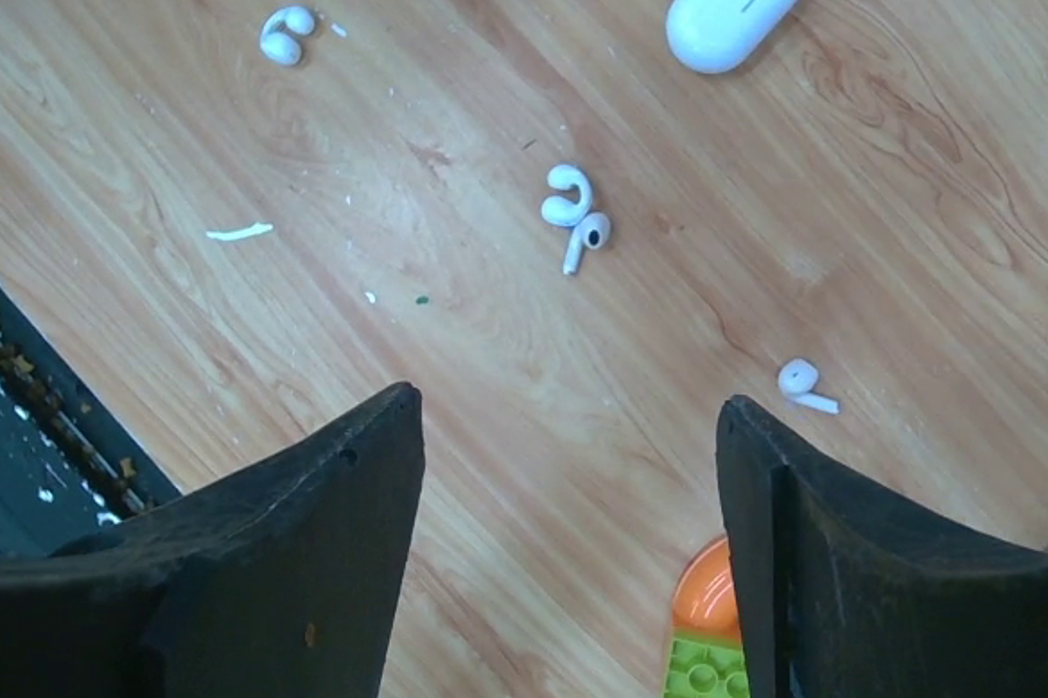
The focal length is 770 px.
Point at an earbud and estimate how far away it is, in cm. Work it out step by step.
Pixel: (566, 212)
Edges: (563, 227), (574, 167)
Span in the image = √((574 - 563)² + (227 - 167)²) = 61 px
Real span ≈ 2.7 cm
Depth = focal length · real span / span in the image = 770 · 2.7 / 61 = 34.1 cm
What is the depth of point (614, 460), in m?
0.36
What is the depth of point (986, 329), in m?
0.34
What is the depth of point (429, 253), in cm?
36.1
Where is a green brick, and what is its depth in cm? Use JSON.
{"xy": [704, 673], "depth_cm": 32.9}
